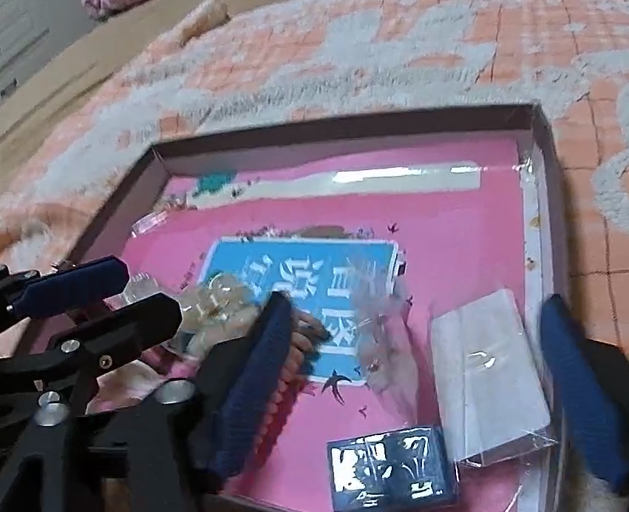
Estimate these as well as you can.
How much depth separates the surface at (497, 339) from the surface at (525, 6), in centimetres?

23.9 centimeters.

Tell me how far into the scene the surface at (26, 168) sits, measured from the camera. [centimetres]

58.3 centimeters.

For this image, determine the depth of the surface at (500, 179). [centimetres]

24.8 centimeters.

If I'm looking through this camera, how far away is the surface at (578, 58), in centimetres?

30.4 centimeters.

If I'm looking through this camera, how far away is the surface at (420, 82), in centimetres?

35.3 centimeters.

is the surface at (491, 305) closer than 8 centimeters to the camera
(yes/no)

No.

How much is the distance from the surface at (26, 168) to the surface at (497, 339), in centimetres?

68.2 centimeters.

